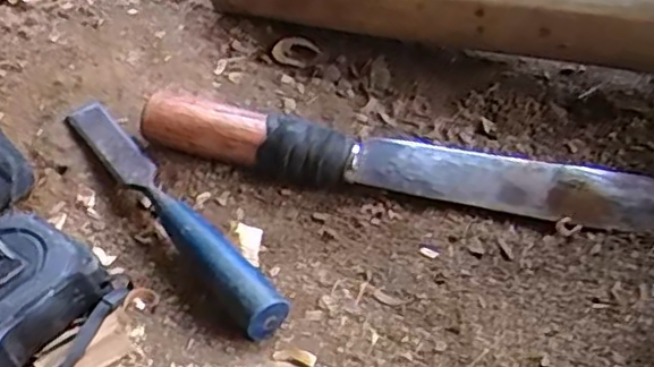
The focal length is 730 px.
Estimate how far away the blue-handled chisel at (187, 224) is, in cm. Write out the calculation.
Edges: (79, 108), (276, 330)
True span ≈ 17.9 cm
Apparent span = √((276 - 79)² + (330 - 108)²) = 297 px
Depth = focal length · true span / apparent span = 730 · 17.9 / 297 = 44.0 cm
